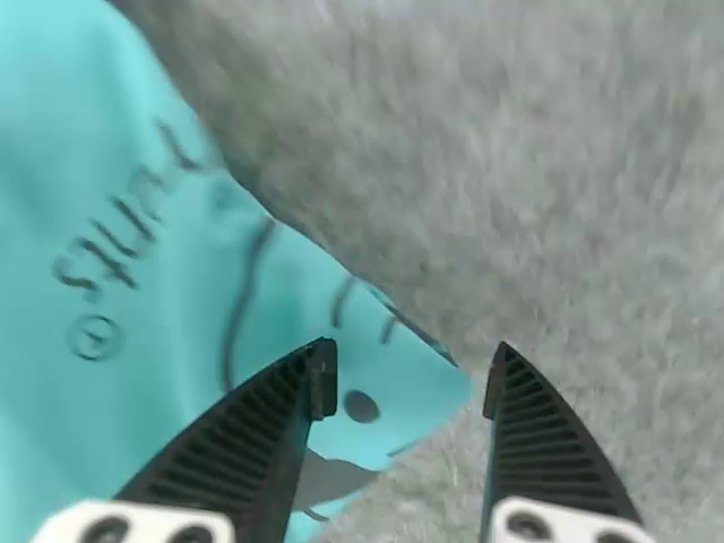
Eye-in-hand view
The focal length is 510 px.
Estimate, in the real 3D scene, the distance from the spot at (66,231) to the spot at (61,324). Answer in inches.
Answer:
~1.1 in
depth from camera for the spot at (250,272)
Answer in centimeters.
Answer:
~14.1 cm
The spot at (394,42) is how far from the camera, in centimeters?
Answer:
~13.4 cm
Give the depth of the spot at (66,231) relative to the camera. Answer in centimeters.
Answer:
~13.9 cm
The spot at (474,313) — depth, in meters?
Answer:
~0.155 m
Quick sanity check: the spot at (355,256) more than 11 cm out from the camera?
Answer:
yes
